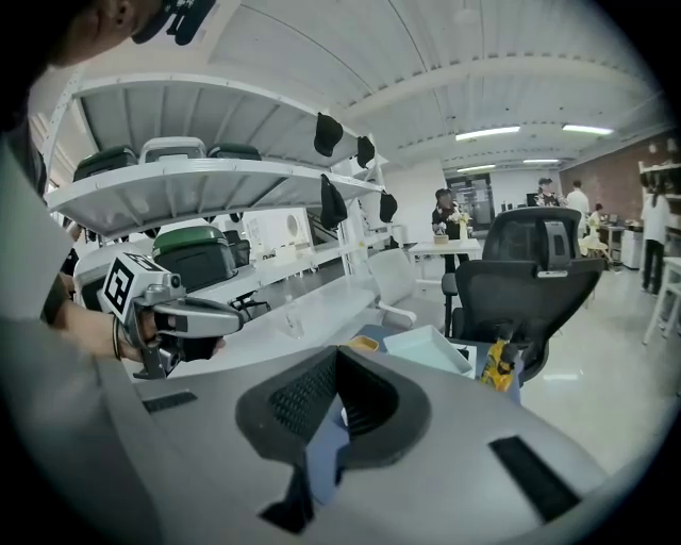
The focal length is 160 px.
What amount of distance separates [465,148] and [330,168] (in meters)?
3.90

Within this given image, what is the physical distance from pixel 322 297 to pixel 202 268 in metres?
0.90

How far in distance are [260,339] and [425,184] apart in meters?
5.13

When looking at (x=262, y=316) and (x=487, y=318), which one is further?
(x=262, y=316)

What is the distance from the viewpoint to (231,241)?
1.69 m

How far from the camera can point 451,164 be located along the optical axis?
3741mm

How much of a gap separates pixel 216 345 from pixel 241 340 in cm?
79.3

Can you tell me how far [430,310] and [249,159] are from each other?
4.961ft

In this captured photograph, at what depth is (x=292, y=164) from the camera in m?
1.27

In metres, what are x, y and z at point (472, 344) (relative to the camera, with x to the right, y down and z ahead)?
(0.466, 0.270, 0.448)

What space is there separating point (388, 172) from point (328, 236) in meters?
2.85

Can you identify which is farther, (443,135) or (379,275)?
(443,135)

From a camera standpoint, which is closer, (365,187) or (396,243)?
(365,187)

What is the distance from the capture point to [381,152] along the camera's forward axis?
333.8 centimetres

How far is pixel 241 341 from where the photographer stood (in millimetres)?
775

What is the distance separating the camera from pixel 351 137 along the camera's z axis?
3.468 feet

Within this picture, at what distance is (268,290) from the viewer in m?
3.12

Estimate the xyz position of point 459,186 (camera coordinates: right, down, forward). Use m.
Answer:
(3.684, -2.583, 4.090)

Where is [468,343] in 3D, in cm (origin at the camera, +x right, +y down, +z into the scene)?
(45.0, 26.6, 45.5)

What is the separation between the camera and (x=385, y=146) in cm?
307.1

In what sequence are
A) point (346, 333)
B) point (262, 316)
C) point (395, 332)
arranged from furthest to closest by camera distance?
point (262, 316) → point (346, 333) → point (395, 332)

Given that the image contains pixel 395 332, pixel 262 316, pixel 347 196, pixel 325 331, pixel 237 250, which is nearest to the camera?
pixel 395 332

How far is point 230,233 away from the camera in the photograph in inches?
66.56
